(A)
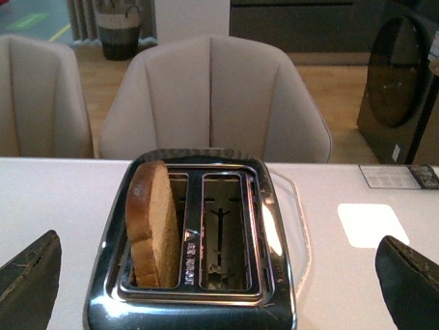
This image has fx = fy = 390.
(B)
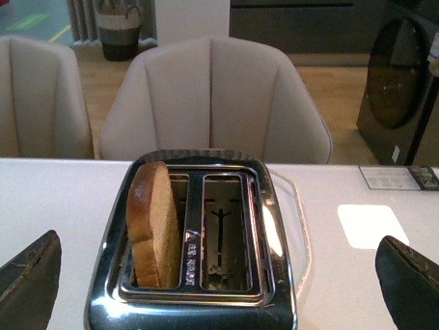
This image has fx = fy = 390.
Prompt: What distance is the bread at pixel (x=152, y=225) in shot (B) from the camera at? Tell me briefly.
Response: About 29.4cm from the camera.

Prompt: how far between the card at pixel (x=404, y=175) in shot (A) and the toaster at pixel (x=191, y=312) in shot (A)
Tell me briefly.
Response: Straight line: 60.7cm.

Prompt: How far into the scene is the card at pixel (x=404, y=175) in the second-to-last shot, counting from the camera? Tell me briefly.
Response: I'd estimate 74.6cm.

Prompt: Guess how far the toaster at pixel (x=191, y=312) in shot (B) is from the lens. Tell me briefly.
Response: That's 26.6cm.

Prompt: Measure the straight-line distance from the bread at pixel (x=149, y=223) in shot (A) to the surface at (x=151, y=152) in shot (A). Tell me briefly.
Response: Looks like 15.4cm.

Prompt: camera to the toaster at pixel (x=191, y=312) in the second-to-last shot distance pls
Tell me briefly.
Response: That's 26.5cm.

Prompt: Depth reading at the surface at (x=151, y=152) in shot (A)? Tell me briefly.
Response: Depth: 43.0cm.

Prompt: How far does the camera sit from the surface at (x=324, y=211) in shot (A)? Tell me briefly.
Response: 65.2cm.

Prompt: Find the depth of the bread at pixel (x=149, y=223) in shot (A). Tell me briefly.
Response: About 28.9cm.

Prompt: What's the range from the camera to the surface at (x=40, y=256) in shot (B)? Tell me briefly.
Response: About 8.4cm.

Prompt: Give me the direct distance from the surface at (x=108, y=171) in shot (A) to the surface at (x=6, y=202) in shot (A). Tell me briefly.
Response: That's roughly 19.2cm.

